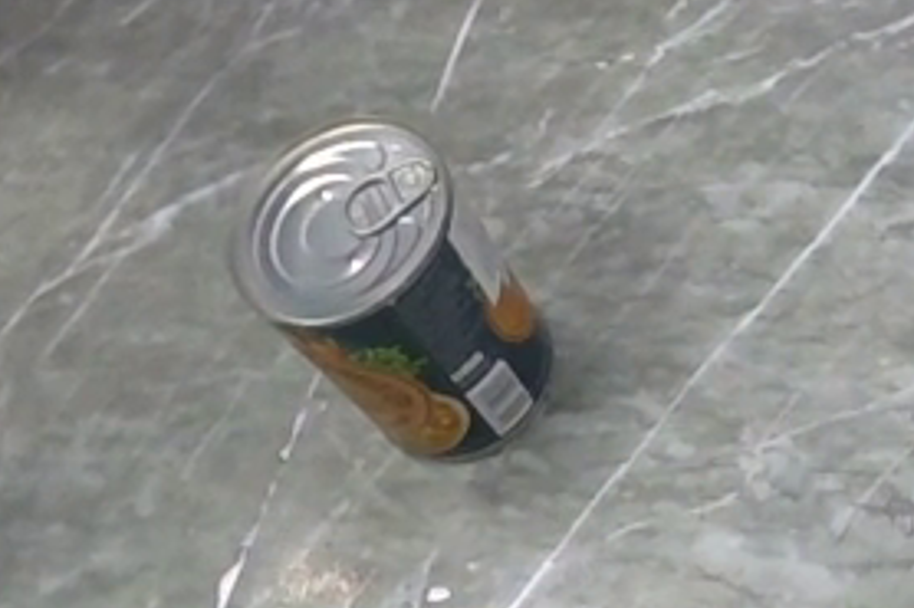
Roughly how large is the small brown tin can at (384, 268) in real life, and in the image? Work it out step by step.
Physical span ≈ 12.2 cm
Opposite edges: (276, 163), (531, 411)
Apparent span = √((531 − 276)² + (411 − 163)²) = 356 px
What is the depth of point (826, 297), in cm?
44.9
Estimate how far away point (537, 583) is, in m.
0.45
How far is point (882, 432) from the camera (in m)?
0.42
